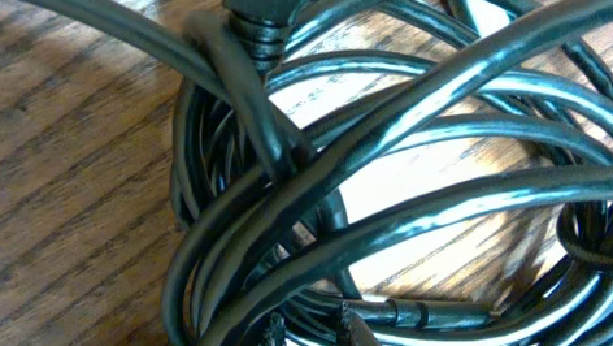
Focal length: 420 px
pixel 561,65 vs pixel 13,228 closest: Pixel 13,228
z offset pixel 548,276 from pixel 156,77: 4.1 centimetres
true distance pixel 450,130 to pixel 561,65: 5.9 centimetres
Distance (pixel 156,77, pixel 198,217): 2.7 centimetres
